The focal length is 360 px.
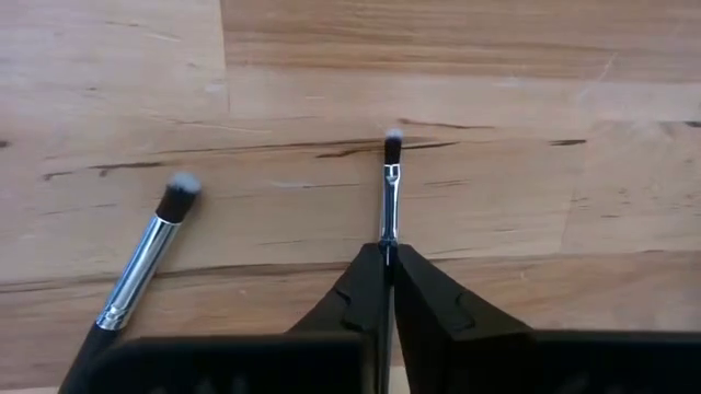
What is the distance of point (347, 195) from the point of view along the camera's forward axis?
101mm

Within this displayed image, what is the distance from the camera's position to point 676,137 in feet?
0.345

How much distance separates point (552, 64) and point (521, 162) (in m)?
0.027

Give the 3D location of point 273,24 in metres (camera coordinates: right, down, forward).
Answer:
(-0.020, -0.041, 0.083)

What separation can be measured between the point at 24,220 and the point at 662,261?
197 mm

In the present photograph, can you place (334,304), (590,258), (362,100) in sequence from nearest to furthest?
(334,304) < (362,100) < (590,258)

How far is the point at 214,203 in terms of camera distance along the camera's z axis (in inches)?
3.86

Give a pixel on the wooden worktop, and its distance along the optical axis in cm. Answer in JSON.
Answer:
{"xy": [493, 66], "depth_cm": 9.2}

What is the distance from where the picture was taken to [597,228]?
4.50 inches

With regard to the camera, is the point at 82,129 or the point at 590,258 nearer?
the point at 82,129

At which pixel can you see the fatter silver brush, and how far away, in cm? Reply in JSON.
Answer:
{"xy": [148, 254], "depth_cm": 9.7}

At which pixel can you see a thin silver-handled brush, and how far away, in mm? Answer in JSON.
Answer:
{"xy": [389, 189], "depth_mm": 102}

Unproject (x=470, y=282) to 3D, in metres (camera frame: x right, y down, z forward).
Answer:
(0.037, 0.028, 0.117)

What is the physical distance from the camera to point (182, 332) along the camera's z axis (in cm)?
11.3

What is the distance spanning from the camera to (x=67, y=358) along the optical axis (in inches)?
4.41

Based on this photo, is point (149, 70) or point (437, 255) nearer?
point (149, 70)

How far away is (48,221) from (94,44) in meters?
0.050

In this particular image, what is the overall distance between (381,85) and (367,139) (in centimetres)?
1.4

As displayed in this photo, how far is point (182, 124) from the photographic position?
0.090m

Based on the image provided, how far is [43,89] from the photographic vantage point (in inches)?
3.28
